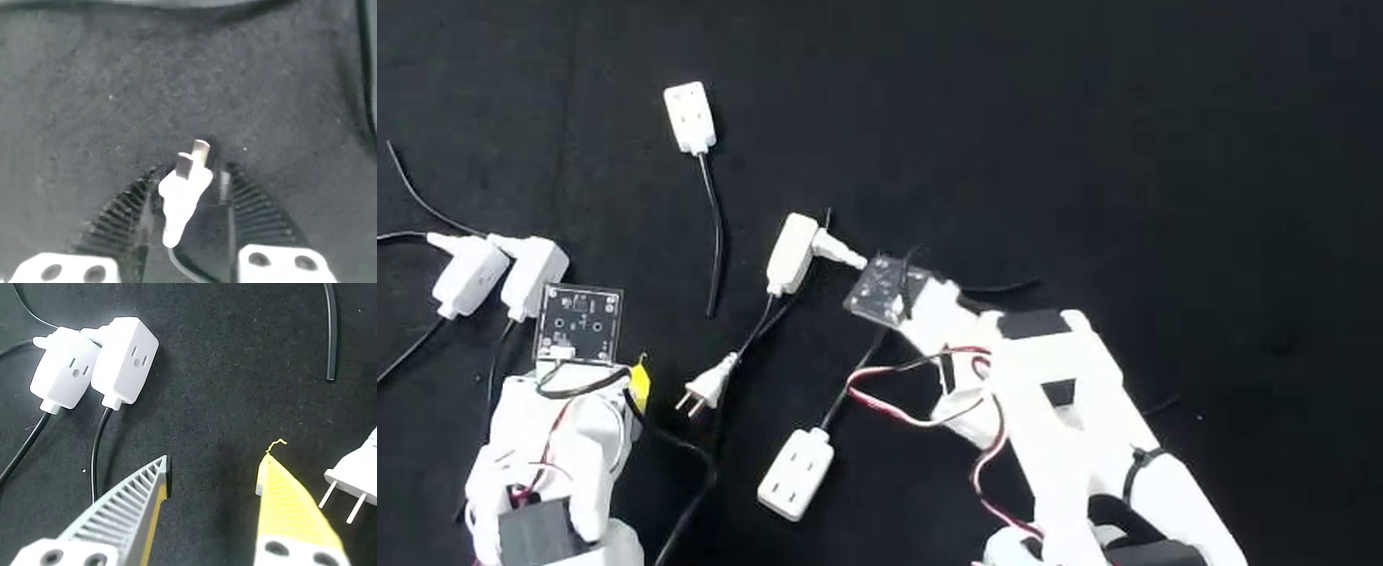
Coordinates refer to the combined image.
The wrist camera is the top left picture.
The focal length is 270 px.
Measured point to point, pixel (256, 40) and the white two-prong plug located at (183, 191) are 2.6 inches apart.
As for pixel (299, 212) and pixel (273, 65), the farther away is pixel (299, 212).
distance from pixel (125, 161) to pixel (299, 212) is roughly 3.5 inches
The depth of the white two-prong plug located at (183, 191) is 4.4 inches.
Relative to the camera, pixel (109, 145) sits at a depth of 4.6 inches.
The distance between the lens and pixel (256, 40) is 4.0 inches.
